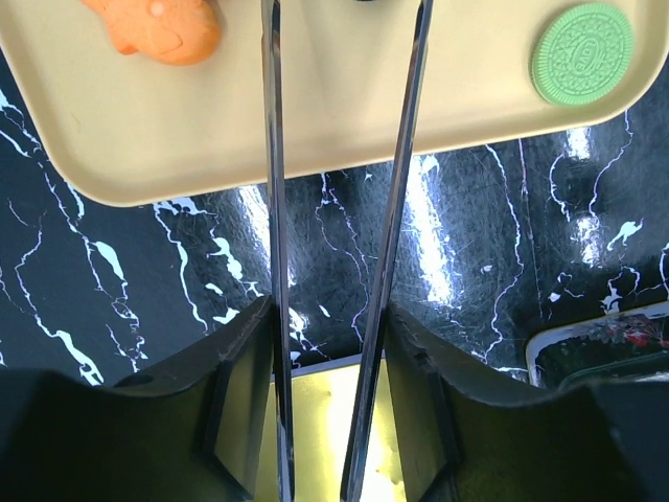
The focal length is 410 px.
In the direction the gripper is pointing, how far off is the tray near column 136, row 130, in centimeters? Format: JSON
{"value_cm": 10.5}
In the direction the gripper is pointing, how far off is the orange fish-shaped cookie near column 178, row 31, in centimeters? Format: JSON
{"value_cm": 11.1}
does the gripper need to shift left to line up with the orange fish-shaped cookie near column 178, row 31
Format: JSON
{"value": true}
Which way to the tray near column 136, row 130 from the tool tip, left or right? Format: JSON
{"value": "left"}
